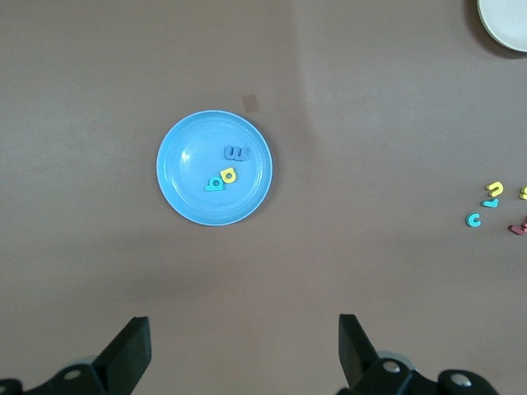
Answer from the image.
The blue plate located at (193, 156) - right of the hand or not? Write 1 for yes and 0 for no. 0
how much further does the gripper need to advance to be level with the blue plate
Roughly is fine. approx. 408 mm
